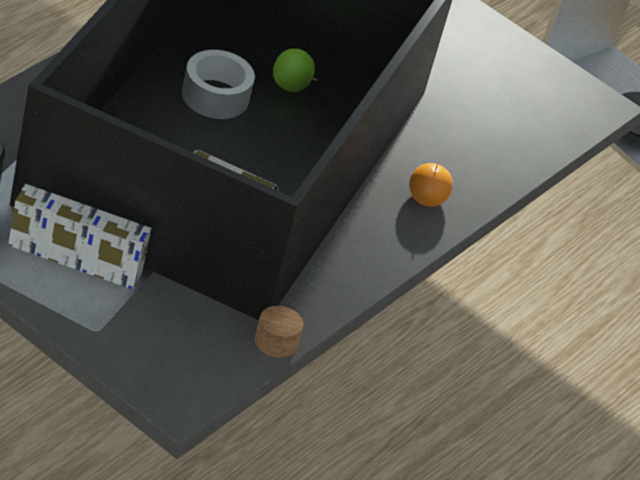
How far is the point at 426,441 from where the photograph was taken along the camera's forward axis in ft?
13.870

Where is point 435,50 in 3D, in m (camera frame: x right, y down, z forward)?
(0.175, -0.286, 3.750)

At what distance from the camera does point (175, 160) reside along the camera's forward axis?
10.768 ft

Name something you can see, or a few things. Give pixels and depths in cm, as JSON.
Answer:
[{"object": "cylinder", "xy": [278, 331], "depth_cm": 332.6}]

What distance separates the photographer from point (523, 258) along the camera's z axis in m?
4.619

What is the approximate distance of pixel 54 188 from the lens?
3402 mm

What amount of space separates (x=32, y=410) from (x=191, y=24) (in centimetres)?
72.5

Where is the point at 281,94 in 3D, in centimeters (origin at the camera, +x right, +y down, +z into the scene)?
(-5.8, -22.0, 375.0)

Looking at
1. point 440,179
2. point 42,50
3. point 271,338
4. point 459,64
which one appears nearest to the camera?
point 271,338

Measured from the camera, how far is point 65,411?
4.110m

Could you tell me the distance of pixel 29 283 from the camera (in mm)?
3354

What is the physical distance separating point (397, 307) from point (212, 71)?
869 millimetres

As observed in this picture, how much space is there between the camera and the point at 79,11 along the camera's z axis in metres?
4.884

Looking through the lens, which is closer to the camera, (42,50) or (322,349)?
(322,349)

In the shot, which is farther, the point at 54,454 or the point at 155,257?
the point at 54,454

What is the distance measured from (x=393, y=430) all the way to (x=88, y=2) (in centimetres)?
119.7

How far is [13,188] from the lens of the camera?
3434 mm

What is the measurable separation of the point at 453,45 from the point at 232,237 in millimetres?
756
